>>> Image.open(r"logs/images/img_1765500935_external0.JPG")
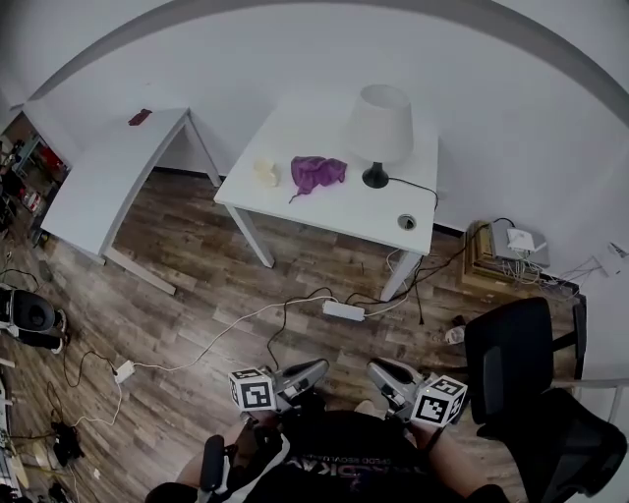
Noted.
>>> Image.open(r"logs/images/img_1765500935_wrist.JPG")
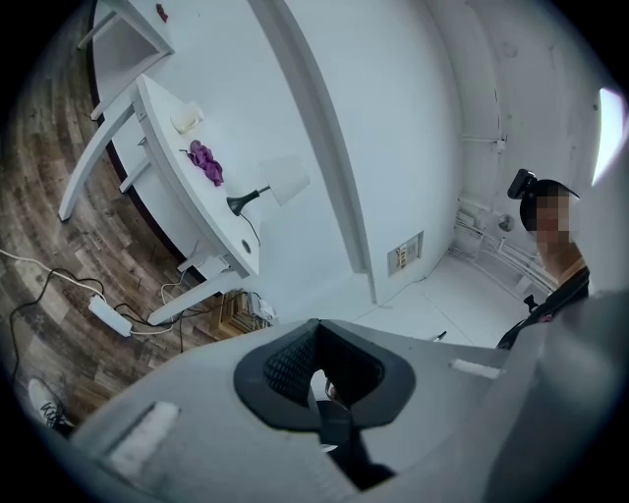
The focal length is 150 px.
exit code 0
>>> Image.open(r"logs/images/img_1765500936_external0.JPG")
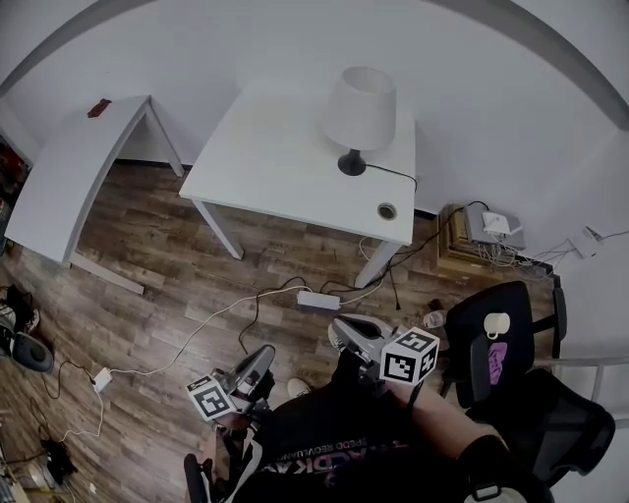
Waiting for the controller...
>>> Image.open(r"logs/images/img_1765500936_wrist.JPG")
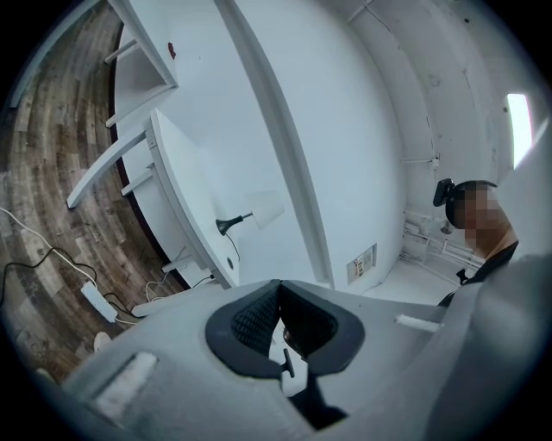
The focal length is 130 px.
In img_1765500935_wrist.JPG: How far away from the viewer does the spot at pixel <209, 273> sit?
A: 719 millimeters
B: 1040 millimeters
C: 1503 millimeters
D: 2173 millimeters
B

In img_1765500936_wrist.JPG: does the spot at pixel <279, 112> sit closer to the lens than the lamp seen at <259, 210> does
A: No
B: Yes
A

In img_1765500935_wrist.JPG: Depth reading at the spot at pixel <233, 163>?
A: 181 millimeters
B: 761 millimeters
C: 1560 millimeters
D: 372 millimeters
B

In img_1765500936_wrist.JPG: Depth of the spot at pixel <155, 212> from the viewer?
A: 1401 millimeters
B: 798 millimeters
B

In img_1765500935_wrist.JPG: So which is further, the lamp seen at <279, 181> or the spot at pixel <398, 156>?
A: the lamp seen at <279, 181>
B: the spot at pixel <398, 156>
B

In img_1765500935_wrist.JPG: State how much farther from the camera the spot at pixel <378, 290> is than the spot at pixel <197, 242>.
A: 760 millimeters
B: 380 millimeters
A

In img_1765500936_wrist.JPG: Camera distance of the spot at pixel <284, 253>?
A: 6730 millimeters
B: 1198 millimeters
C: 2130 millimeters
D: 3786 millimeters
B

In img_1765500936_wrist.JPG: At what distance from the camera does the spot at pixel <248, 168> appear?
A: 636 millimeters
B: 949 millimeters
B

